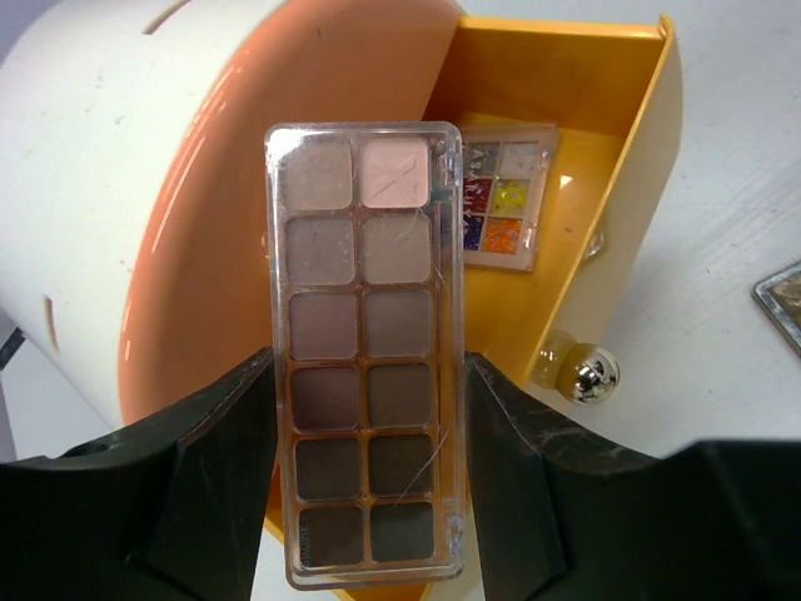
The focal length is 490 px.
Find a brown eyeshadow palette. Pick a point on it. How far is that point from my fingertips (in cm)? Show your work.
Where the fingertips would meet: pixel (373, 360), depth ≈ 14.9 cm
Brown eyeshadow palette: pixel (366, 197), depth ≈ 13.5 cm
Ahead = object depth - fingertip depth = 13.5 - 14.9 = -1.4 cm
Right of the fingertips ≈ -0.2 cm
Down from the fingertips ≈ -4.6 cm
Total distance = sqrt(ahead^2 + right^2 + down^2) = sqrt((-1.4)^2 + (-0.2)^2 + (-4.6)^2) = 4.8 cm
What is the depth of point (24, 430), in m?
0.646
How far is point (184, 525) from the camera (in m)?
0.076
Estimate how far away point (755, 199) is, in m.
0.273
